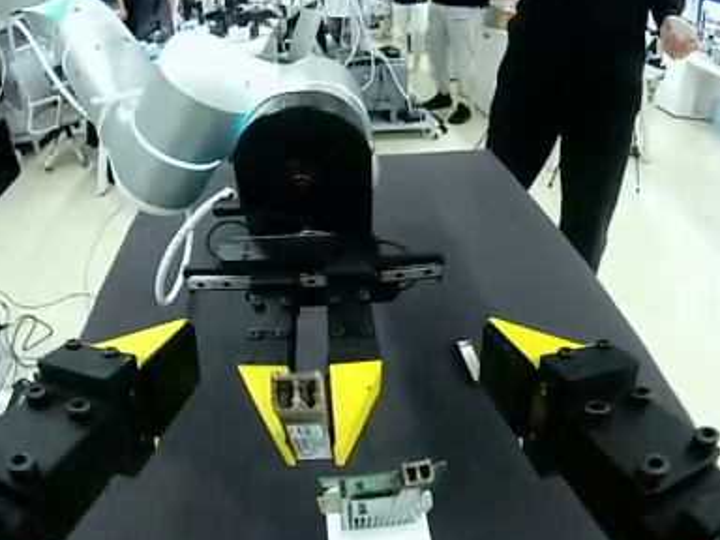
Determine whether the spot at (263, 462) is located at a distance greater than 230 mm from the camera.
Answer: yes
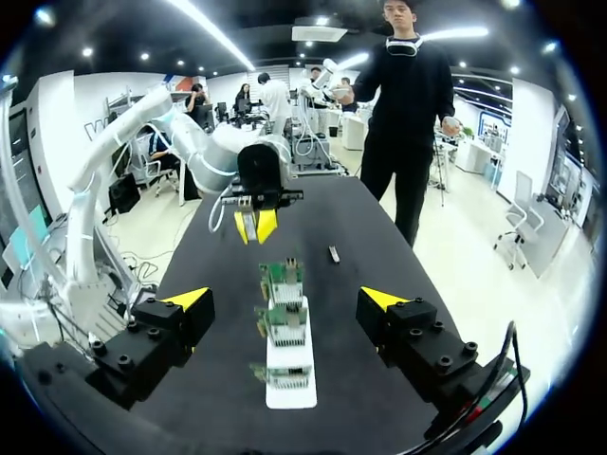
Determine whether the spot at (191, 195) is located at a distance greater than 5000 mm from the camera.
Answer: no
